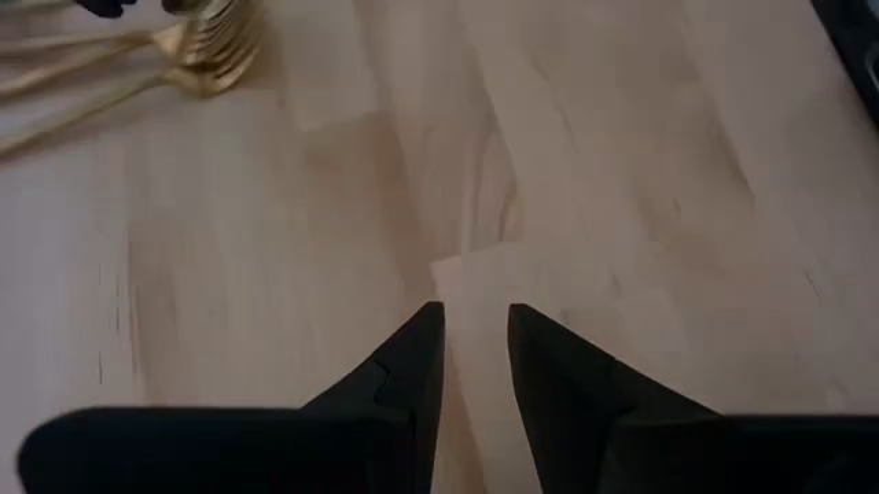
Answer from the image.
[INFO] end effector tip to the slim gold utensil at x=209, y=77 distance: 8.0 in
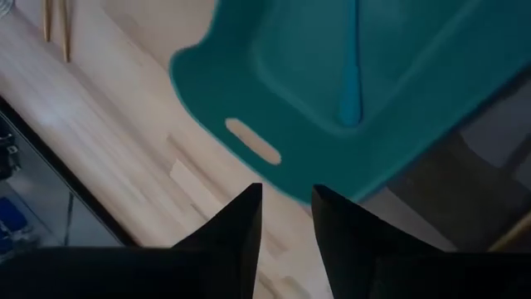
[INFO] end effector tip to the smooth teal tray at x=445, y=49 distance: 5.5 in
